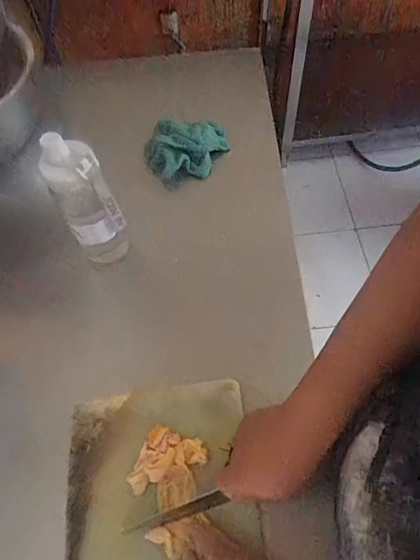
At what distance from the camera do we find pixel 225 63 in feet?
3.559

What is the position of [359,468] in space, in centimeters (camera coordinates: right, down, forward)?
(13.4, 17.0, 38.1)

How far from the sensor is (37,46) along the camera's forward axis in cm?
82.9

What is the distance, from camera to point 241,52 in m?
0.990

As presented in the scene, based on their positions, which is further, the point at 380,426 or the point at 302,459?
the point at 302,459

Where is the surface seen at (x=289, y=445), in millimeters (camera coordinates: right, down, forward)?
(83, 173, 443)

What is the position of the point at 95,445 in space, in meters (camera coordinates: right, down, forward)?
(-0.149, 0.215, 0.551)

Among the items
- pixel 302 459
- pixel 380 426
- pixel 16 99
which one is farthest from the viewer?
pixel 16 99

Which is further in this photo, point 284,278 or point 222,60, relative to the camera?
point 222,60

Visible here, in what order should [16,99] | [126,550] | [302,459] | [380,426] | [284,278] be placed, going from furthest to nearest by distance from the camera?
[16,99], [284,278], [126,550], [302,459], [380,426]

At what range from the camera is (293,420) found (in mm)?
445

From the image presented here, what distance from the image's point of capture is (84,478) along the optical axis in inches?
21.04

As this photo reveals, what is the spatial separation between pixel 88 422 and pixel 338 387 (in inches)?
13.09

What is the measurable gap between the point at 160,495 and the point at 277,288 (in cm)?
39.0

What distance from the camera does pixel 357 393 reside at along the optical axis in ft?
1.336

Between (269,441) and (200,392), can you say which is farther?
(200,392)

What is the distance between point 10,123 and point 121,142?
11.89 inches

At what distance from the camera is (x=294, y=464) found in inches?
17.19

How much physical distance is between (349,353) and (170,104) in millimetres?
1180

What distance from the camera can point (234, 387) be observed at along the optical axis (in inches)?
22.38

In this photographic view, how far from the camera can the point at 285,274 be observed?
0.728 m

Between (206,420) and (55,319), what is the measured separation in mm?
494

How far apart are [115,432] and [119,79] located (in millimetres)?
741
